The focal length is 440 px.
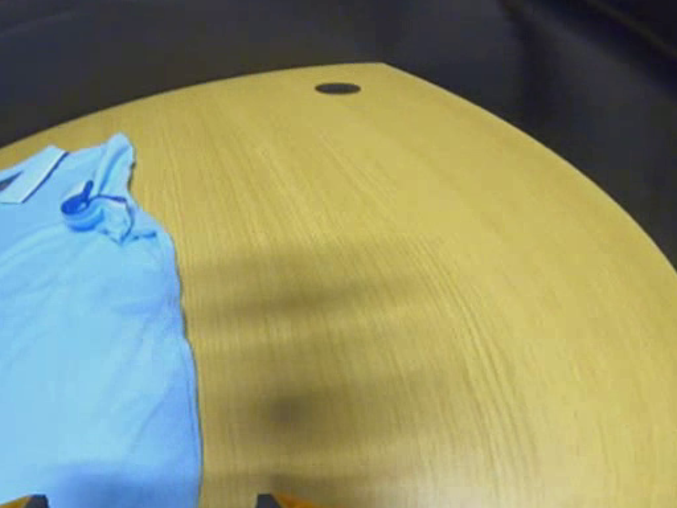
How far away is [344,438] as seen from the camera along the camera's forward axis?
0.208 meters

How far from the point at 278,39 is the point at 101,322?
0.584 meters

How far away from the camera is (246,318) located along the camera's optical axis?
26.6cm

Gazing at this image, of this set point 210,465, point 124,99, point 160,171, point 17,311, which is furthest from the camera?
point 124,99

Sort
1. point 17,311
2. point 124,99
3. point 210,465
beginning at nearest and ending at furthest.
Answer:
point 210,465 < point 17,311 < point 124,99

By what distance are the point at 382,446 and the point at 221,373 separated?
0.107 meters

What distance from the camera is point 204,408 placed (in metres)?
0.214

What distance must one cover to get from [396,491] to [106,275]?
0.267 metres

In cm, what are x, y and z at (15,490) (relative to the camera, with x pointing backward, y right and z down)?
(-15.2, -17.5, 15.5)

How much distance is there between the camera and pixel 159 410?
0.682 feet

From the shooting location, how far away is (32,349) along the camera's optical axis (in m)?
0.232

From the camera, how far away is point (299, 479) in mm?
188

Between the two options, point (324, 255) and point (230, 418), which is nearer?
point (230, 418)

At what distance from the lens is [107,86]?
0.551 m

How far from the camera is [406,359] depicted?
0.248 m

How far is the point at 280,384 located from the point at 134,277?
0.149m

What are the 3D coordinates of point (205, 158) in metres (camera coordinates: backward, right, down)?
(-0.416, -0.128, -0.115)

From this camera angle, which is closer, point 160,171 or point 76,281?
point 76,281

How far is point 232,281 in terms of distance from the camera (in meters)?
0.290

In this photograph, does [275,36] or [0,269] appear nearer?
[0,269]

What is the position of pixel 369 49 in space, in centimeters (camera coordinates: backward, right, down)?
(-67.2, 9.9, -40.0)

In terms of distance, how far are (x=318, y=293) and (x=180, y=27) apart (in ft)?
1.693

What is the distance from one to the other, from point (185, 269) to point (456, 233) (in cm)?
21.6
